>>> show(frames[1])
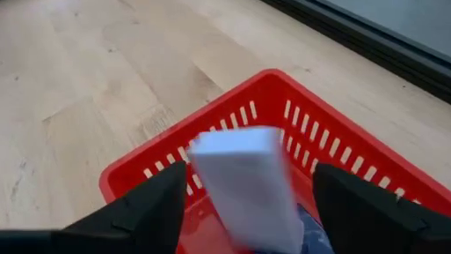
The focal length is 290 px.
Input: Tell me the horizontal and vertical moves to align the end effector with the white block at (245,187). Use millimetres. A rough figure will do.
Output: 1 left and 5 down
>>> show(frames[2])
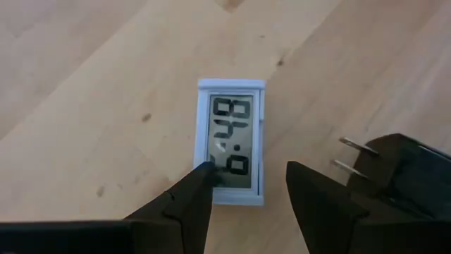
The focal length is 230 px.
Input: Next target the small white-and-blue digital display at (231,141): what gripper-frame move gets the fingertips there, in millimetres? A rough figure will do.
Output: 8 left, 10 up and 10 forward
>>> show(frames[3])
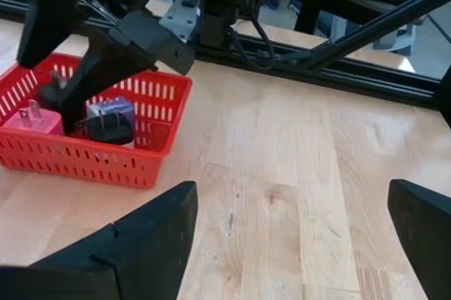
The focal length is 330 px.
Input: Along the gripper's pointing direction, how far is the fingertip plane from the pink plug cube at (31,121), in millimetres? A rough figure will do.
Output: 151
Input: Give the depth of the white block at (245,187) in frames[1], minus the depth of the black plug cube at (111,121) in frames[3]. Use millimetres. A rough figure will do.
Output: -179
